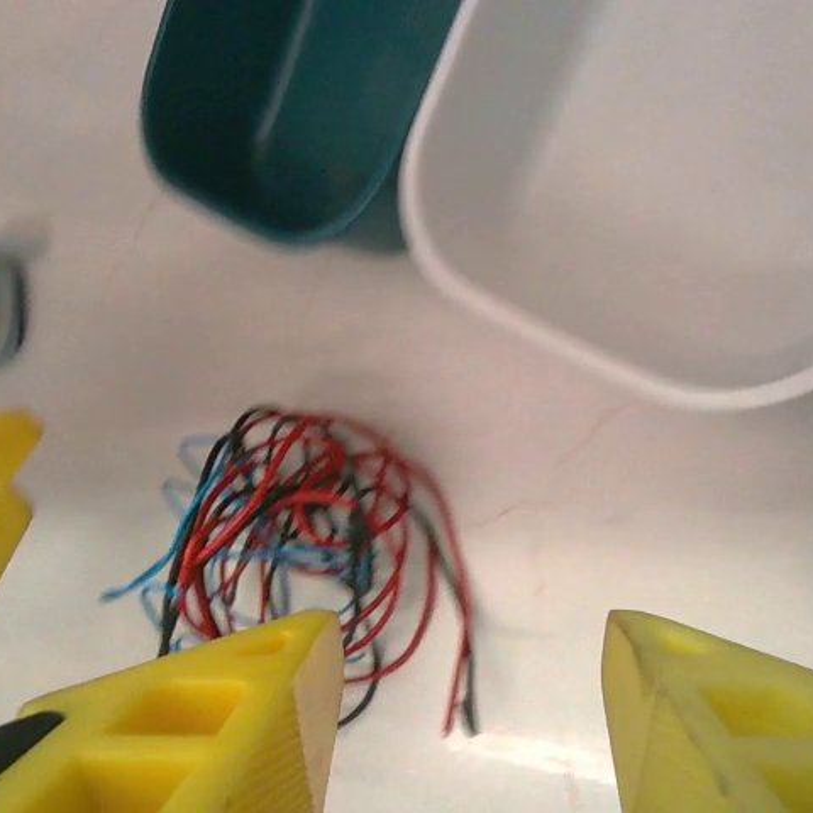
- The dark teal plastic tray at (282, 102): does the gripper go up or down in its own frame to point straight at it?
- To aim directly at the dark teal plastic tray at (282, 102), the end effector must shift, in its own frame, up.
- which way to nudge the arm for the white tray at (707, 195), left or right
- Should be right.
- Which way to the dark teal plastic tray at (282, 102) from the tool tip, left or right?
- It's left for the dark teal plastic tray at (282, 102).
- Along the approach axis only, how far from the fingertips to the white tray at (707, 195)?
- Roughly 18.1 centimetres.
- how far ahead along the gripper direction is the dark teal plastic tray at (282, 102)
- 31.7 centimetres.
